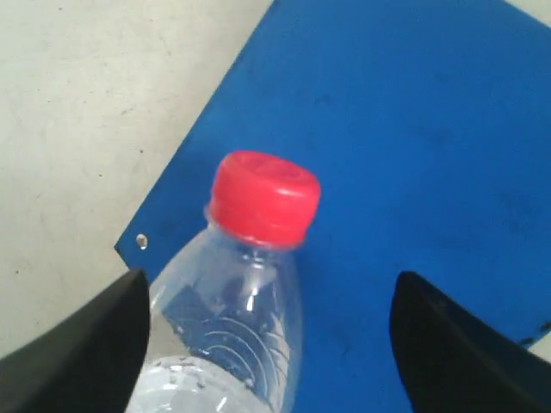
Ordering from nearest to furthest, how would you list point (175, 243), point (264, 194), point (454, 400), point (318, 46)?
point (454, 400) < point (264, 194) < point (318, 46) < point (175, 243)

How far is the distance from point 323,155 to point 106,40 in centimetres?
19.4

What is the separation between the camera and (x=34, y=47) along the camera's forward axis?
13.23 inches

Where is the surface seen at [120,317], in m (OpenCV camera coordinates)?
(-0.035, 0.029, 0.096)

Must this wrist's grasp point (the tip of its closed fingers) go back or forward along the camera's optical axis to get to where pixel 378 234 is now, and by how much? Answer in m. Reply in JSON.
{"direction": "forward", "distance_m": 0.032}

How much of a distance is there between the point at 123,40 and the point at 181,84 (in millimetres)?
66

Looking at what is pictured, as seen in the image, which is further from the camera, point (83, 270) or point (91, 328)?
point (83, 270)

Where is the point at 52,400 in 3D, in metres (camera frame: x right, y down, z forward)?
(-0.035, 0.034, 0.068)

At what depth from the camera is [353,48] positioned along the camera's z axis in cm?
16.2

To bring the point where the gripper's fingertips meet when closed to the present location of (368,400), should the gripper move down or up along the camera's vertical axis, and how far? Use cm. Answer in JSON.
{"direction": "down", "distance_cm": 4.2}

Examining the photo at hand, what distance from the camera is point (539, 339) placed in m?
0.124

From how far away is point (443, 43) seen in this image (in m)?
0.147

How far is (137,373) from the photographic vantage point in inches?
4.26

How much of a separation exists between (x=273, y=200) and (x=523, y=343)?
3.39 inches

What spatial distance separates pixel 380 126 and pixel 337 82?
0.082 feet

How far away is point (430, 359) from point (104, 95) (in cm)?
25.3

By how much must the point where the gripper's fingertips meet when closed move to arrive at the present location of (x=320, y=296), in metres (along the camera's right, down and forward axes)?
(0.018, 0.009, 0.042)

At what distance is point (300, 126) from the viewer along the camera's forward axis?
0.170m

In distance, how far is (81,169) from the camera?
28.7 centimetres

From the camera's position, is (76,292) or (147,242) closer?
(147,242)

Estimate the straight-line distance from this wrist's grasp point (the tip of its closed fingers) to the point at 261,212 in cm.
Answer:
3.1

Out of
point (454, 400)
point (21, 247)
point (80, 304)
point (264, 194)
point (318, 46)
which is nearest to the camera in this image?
point (454, 400)

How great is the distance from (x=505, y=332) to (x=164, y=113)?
0.195 metres

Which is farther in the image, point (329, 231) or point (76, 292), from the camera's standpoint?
point (76, 292)

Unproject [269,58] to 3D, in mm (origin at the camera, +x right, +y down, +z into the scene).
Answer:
(-2, -55, 180)

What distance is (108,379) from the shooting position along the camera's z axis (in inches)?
3.59

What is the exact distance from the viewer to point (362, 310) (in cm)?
15.3
